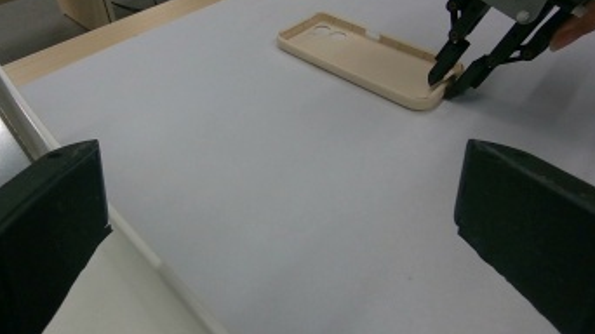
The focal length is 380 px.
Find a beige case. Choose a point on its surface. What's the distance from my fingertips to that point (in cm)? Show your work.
Where the fingertips would meet: at (282, 152), depth: about 11.4 cm
Beige case: at (385, 65), depth: about 36.3 cm
Ahead = object depth - fingertip depth = 36.3 - 11.4 = 24.9 cm
Right of the fingertips: about 12.1 cm
Down from the fingertips: about -6.7 cm
Distance = sqrt(ahead^2 + right^2 + down^2) = sqrt(24.9^2 + 12.1^2 + (-6.7)^2) = 28.5 cm
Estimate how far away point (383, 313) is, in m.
0.193
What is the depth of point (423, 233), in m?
0.227
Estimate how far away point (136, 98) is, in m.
0.340
